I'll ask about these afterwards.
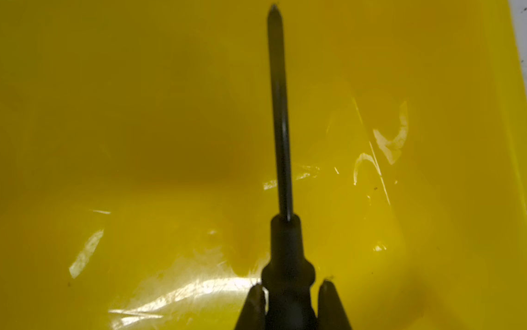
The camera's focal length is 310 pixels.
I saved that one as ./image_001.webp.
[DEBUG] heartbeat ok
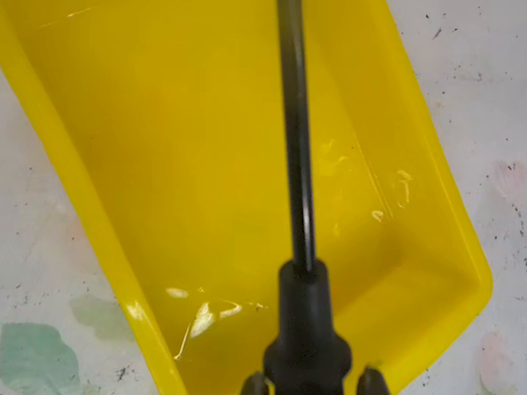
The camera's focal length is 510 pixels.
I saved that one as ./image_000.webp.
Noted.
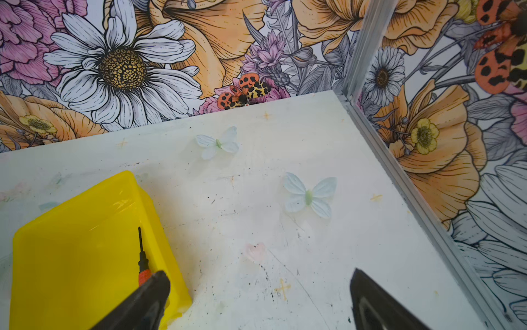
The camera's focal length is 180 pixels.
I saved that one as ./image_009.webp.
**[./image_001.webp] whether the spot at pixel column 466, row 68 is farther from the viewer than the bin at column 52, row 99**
No

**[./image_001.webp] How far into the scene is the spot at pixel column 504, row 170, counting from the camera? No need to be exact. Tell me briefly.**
Looks like 75 millimeters.

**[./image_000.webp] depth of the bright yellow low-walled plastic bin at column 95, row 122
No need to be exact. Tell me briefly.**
276 millimeters or so.

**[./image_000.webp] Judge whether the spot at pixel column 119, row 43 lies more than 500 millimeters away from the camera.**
No

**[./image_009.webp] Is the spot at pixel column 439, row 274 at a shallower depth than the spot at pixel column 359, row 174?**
Yes

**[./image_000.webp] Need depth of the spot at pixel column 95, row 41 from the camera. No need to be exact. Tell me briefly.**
It's roughly 273 millimeters from the lens.

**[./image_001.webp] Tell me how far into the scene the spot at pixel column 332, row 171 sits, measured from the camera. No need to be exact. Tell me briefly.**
About 139 millimeters.

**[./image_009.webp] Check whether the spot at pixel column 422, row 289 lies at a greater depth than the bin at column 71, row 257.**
No

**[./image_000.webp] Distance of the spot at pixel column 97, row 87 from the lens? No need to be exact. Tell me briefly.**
It's about 276 millimeters away.

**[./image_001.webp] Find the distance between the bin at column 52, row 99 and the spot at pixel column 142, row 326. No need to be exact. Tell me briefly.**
I get 89 millimeters.

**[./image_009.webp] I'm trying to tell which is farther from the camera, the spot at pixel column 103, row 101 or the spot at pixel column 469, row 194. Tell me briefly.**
The spot at pixel column 103, row 101 is further away.

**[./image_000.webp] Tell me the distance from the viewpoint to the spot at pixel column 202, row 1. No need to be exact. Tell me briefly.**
Depth: 290 millimeters.

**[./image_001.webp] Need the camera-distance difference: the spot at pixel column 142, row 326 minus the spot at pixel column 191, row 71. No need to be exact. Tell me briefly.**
Roughly 25 millimeters farther from the camera.

